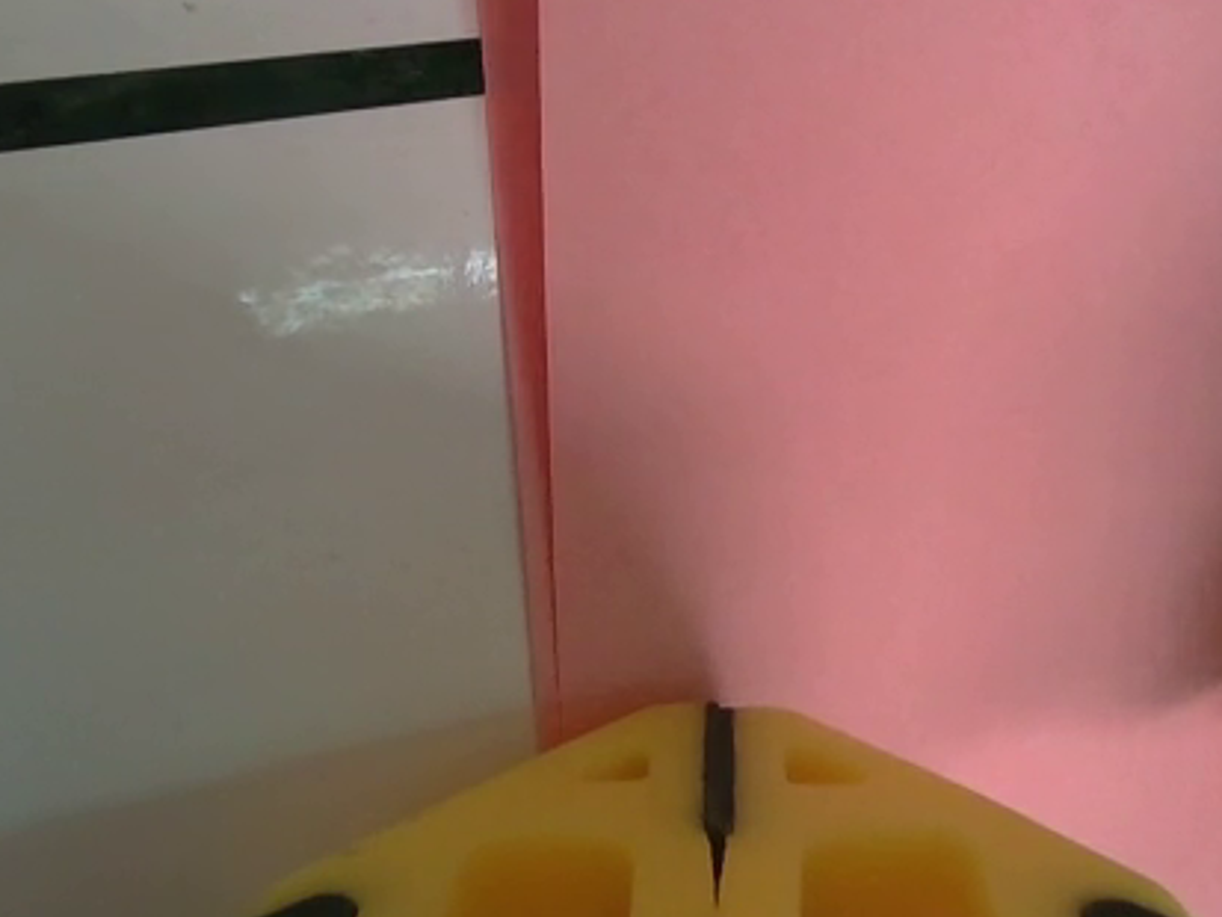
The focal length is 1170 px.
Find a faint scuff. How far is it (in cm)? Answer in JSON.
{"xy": [341, 288], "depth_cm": 8.0}
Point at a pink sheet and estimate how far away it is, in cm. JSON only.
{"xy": [933, 60], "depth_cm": 10.3}
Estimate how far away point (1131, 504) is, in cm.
12.0
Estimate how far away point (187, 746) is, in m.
0.077
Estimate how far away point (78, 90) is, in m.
0.071
